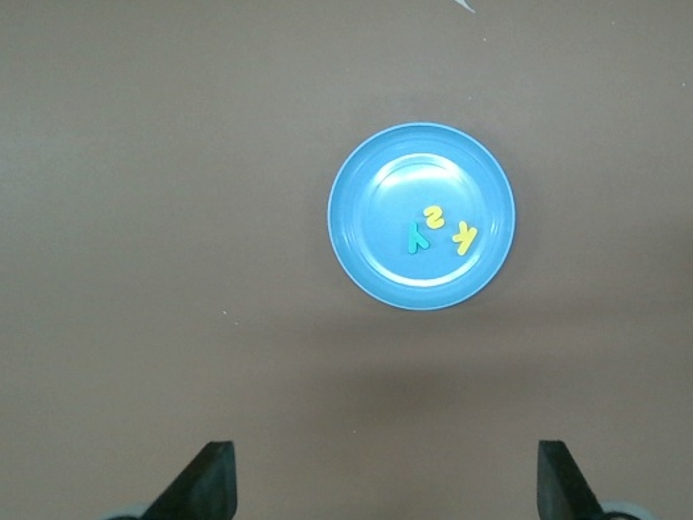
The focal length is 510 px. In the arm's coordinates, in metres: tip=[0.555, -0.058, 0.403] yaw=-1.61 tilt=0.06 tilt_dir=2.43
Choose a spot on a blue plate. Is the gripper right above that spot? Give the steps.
Blue plate: pixel (421, 200)
Spot straight below the gripper: (426, 264)
Gap right in the picture: about -0.005 m
Gap up in the picture: about 0.070 m
Picture right, in the arm's axes = (cos(yaw), sin(yaw)) = (cos(-1.61), sin(-1.61)) = (-0.039, -0.999)
Picture up, in the arm's axes = (-sin(yaw), cos(yaw)) = (0.999, -0.039)
Move = gap right * picture right + gap up * picture up = -0.005 * (-0.039, -0.999) + 0.070 * (0.999, -0.039) = (0.070, 0.002) m
New position = tip + move = (0.555, -0.058) + (0.070, 0.002) = (0.625, -0.056) m
Distance to move = sqrt(0.070^2 + 0.002^2) = 0.070 m
Lined up (within 0.02 m)? 0.070 >= 0.02, so no
